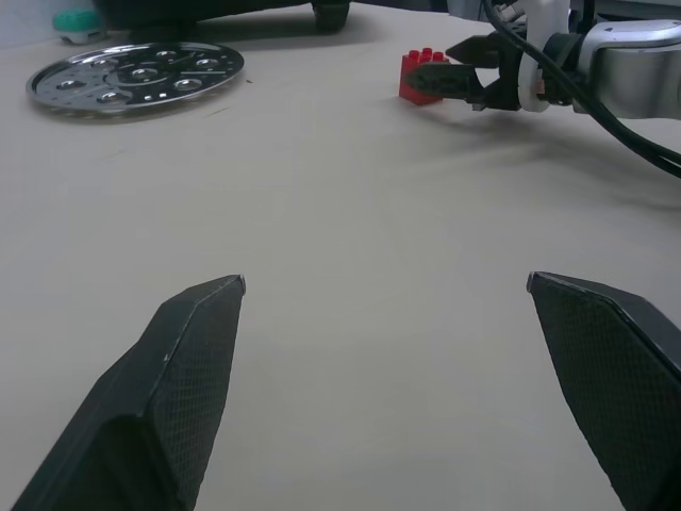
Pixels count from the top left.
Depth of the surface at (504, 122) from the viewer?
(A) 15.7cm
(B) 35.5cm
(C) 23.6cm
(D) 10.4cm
(B) 35.5cm
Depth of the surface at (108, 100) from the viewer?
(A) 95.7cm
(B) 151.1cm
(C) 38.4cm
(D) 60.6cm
(C) 38.4cm
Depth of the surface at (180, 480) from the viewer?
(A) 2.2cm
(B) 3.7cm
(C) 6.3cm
(C) 6.3cm
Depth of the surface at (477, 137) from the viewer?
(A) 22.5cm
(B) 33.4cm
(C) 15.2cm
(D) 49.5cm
(B) 33.4cm
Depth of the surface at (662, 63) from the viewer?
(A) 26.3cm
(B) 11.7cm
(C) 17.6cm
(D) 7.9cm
(A) 26.3cm
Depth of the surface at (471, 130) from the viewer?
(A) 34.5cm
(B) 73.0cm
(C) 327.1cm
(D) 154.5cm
(A) 34.5cm
